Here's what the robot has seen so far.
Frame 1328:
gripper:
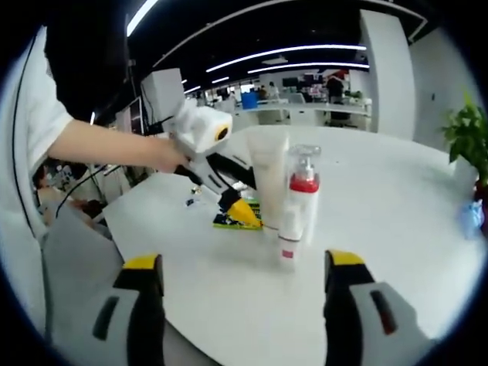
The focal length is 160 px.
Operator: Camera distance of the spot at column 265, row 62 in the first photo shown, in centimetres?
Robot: around 469.7 cm
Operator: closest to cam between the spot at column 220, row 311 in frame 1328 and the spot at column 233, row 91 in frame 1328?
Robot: the spot at column 220, row 311 in frame 1328
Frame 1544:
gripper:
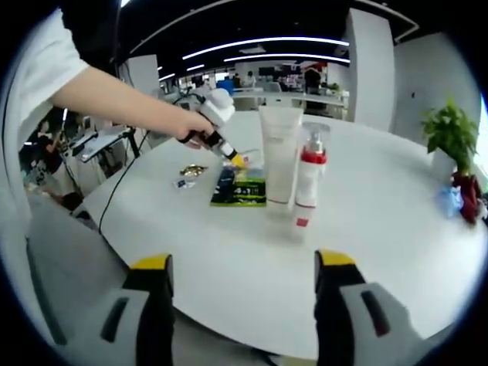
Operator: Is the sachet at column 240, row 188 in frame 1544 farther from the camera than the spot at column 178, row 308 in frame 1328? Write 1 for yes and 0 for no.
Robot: 1
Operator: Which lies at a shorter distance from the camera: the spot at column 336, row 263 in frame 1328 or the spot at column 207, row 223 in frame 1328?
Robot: the spot at column 336, row 263 in frame 1328
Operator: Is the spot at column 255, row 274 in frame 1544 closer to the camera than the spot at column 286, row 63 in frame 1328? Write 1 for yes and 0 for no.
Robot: 1
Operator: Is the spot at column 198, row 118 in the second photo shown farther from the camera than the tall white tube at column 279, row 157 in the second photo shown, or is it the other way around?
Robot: the spot at column 198, row 118 in the second photo shown
